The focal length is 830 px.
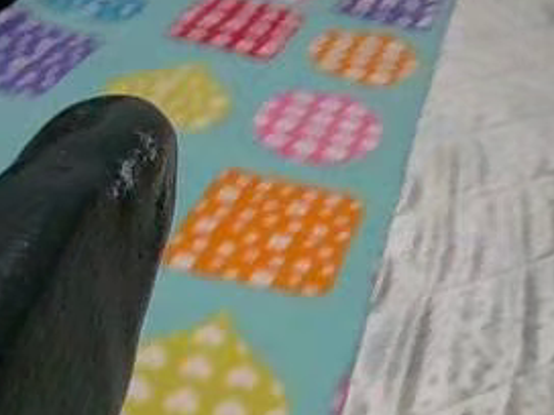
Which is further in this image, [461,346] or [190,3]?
[190,3]

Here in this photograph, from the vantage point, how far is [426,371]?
584mm

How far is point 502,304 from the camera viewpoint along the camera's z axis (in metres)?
0.639

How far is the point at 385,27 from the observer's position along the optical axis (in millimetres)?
1013

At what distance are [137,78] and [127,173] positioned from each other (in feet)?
2.639

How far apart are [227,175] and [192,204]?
5.0cm

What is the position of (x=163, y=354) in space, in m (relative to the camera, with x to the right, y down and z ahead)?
(-0.073, 0.096, 0.581)

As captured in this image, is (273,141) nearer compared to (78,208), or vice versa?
(78,208)

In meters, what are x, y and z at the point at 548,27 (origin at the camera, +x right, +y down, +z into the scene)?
(0.368, -0.244, 1.072)

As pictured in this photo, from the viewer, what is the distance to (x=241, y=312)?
616 mm

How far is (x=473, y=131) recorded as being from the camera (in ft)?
2.761

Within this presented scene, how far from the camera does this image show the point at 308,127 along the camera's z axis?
82.3cm

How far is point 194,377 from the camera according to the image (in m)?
0.566

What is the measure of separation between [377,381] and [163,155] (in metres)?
0.497

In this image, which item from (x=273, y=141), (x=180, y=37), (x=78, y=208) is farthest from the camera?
(x=180, y=37)

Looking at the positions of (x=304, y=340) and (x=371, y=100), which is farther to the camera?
(x=371, y=100)

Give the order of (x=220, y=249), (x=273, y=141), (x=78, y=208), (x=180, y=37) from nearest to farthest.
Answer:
(x=78, y=208), (x=220, y=249), (x=273, y=141), (x=180, y=37)

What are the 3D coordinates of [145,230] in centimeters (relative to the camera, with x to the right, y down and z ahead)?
(-1.4, 0.2, 9.3)

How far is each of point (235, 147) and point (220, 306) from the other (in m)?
0.207

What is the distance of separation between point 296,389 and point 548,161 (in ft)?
1.280

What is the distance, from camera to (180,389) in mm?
558

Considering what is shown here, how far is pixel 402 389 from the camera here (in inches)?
22.44
